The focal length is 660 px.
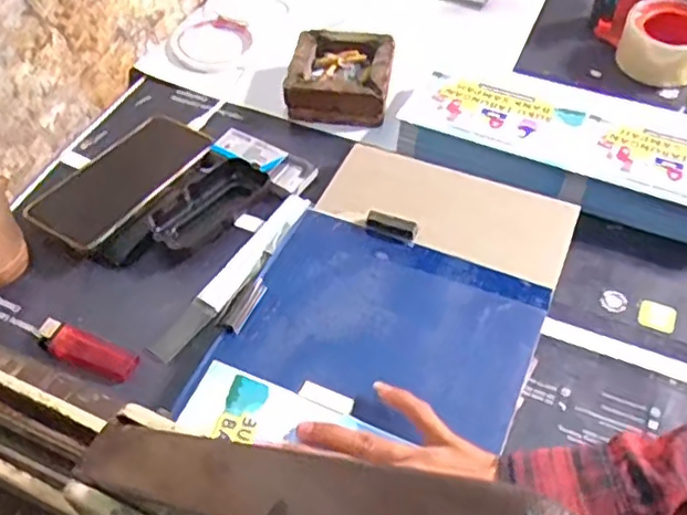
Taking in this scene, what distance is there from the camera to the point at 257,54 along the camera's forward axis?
2.379 ft

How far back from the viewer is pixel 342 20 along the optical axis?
773 mm

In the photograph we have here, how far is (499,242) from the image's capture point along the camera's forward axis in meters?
0.524

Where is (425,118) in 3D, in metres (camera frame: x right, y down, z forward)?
(0.074, -0.125, 0.593)

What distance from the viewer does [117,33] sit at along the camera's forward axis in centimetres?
67.9

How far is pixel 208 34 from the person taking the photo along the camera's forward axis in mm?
741

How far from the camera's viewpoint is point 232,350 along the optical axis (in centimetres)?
46.6

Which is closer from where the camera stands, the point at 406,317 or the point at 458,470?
the point at 458,470

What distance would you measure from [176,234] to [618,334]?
363 millimetres

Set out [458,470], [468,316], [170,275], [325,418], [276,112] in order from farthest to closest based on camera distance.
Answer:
[276,112]
[170,275]
[468,316]
[325,418]
[458,470]

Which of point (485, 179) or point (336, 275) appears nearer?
point (336, 275)

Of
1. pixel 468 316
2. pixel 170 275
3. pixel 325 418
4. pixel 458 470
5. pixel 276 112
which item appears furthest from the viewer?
pixel 276 112

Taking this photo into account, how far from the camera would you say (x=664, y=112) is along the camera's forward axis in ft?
1.978

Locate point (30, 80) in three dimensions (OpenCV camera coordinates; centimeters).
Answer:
(-28.2, -16.0, 59.4)

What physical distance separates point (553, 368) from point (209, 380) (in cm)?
24.9

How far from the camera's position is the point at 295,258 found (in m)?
0.517

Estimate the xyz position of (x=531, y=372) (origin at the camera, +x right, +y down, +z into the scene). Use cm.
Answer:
(13.6, 8.4, 47.7)

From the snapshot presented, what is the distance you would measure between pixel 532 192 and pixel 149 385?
342 mm

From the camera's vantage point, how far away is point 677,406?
18.17 inches

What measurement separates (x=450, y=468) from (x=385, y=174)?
280 millimetres

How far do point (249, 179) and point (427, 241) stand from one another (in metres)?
0.177

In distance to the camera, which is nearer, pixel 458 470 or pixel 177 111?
pixel 458 470

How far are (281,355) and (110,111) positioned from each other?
38.3cm
